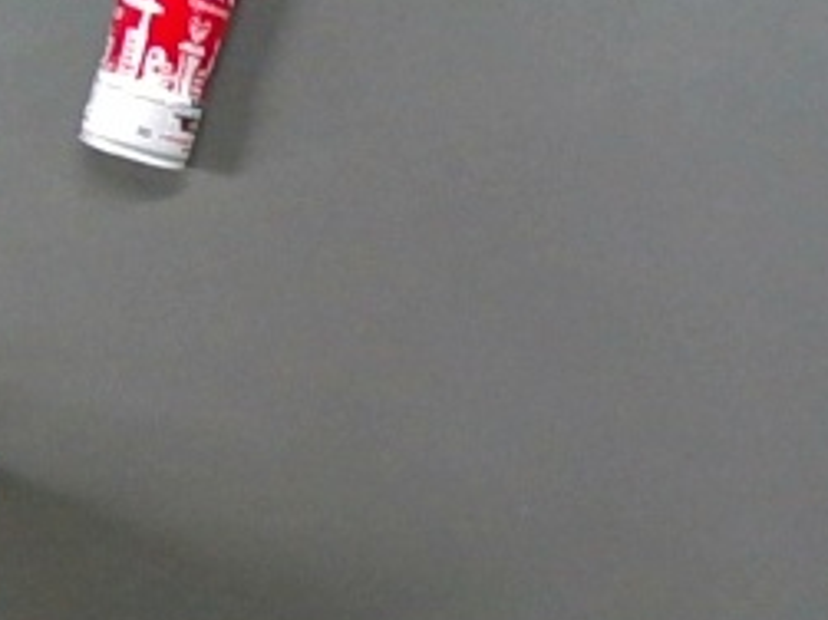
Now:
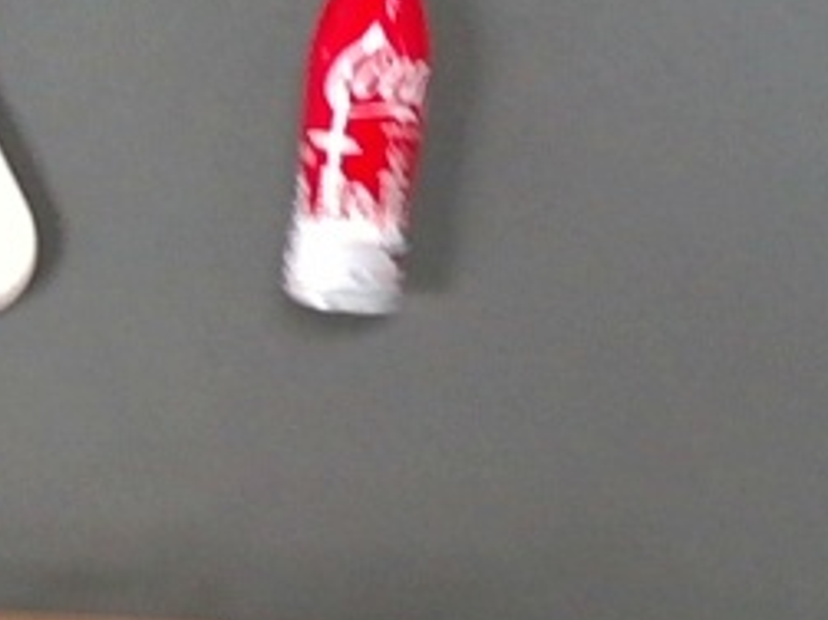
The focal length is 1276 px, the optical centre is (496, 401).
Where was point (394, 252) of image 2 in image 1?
[182, 115]
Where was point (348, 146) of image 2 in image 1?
[155, 12]
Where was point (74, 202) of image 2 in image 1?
out of view
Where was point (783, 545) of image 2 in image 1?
[508, 467]
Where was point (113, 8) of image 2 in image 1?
out of view
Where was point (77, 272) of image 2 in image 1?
out of view
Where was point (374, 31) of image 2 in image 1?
out of view
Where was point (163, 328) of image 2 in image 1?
out of view
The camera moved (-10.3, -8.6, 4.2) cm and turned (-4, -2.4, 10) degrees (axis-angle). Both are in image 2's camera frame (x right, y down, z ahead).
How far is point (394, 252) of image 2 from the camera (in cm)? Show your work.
In image 1: (182, 115)
Lens distortion: small
With the camera's turn undone = (182, 115) rotated by (4, 2.4, -10) degrees = (180, 79)
Disparity in x = 180 - 394 = -214 px
Pixels from centre = 180 - 496 = -316 px
Depth = (focal length × move right - pixels from centre × move ahead) / disparity = (1276 × (-10.3) - (-316) × 4.2) / (-214) = (-13142.8 - (-1327.2)) / (-214) = -11815.6 / (-214) = 55.2 cm
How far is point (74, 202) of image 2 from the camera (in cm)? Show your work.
In image 1: out of view, so can't triangulate
Depth ≈ 58.6 cm
